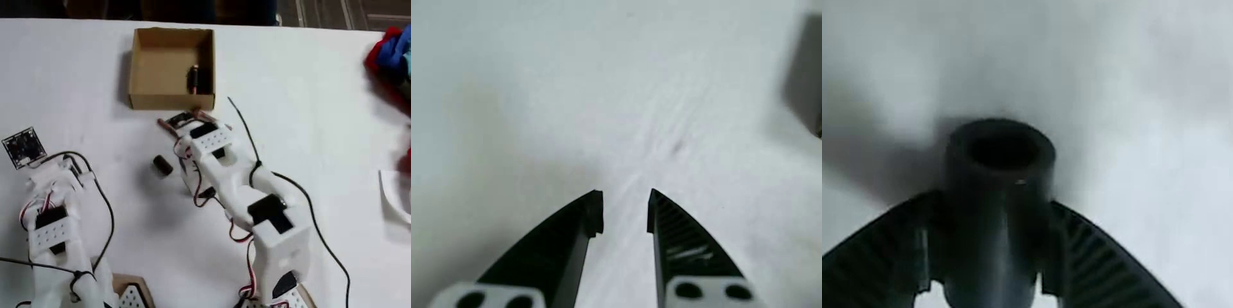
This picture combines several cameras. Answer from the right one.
(1) distance from camera to the surface at (883,276)? A rough figure will do.
Solution: Approx. 11 cm.
(2) At what distance from the camera does the sleeve seen at (998,209) appear? A rough figure will do.
Solution: Approx. 12 cm.
(3) what is distance between the sleeve seen at (998,209) and the surface at (1141,174)
A rough figure will do.
Solution: Approx. 4 cm.
(4) Find the distance between the surface at (1155,208) and the camera. A rough figure will do.
Solution: Approx. 15 cm.
(5) Camera distance of the surface at (848,113)? A rough figure will do.
Solution: Approx. 14 cm.
(6) The surface at (851,133): less than 7 cm from camera? (Y/N)
Solution: N.
(7) Is the surface at (997,226) nearer to the camera than the surface at (1141,174), or the other way round?
Solution: The surface at (997,226).
